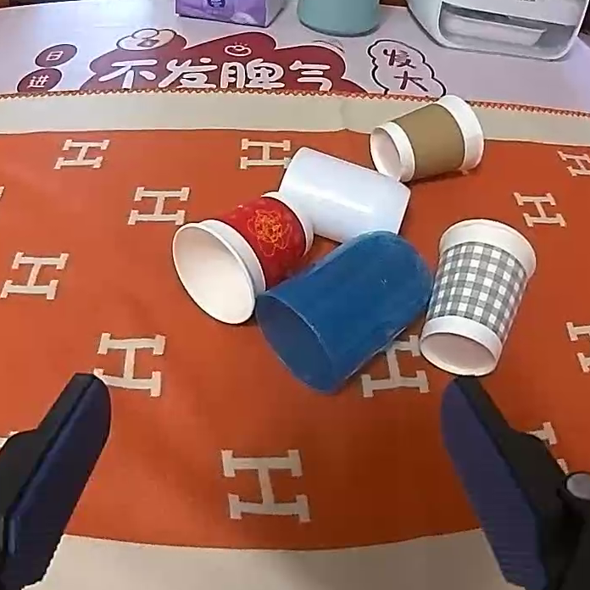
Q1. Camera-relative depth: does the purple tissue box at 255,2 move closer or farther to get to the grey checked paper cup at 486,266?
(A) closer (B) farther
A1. A

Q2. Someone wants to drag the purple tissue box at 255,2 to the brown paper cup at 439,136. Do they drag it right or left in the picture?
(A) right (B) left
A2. A

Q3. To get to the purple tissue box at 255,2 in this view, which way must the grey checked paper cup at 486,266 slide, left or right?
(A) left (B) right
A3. A

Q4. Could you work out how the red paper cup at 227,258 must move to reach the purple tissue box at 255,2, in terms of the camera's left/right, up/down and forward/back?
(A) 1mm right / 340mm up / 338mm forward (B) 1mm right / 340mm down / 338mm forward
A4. A

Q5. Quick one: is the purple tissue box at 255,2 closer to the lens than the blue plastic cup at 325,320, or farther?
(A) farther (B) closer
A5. A

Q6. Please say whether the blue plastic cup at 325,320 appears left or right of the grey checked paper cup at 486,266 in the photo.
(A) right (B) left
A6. B

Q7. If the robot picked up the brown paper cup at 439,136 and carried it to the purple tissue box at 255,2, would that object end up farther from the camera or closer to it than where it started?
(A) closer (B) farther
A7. B

